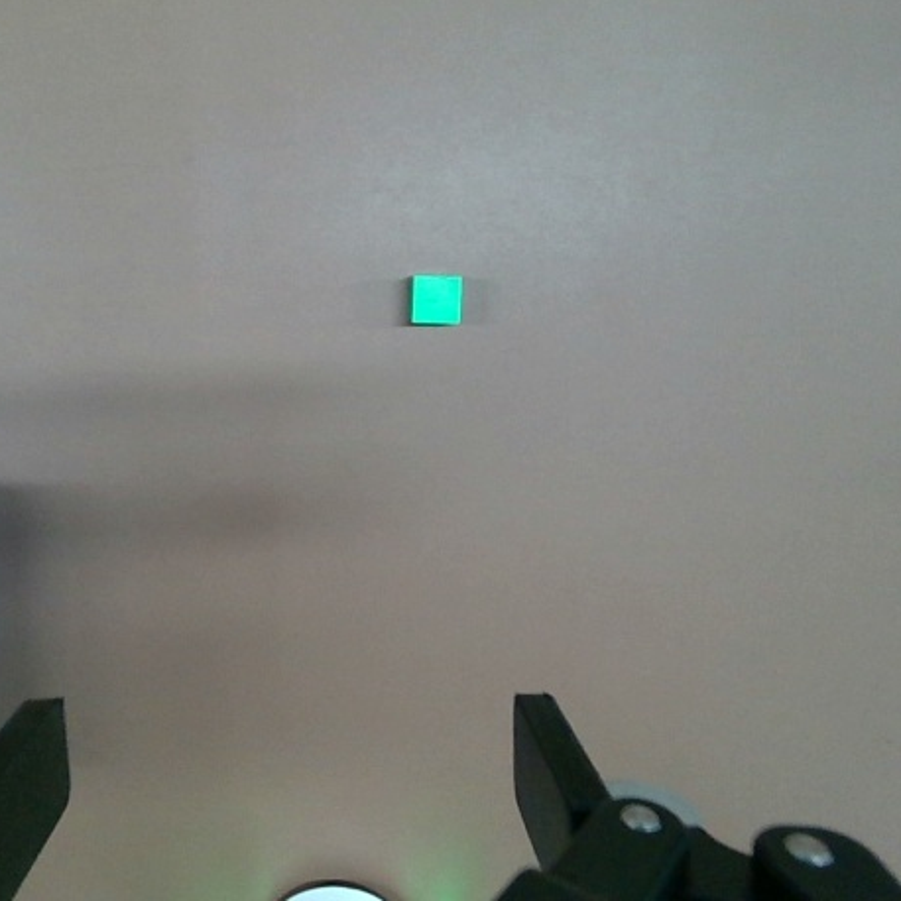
Query: In the real world, how wide is the green cube @ (435, 292)? (Unit: cm) Reply in plain English.
Result: Something like 3.6 cm.
Query: camera to the green cube @ (435, 292) distance pls
(Unit: cm) Reply in plain English.
Result: I'd estimate 56.4 cm.
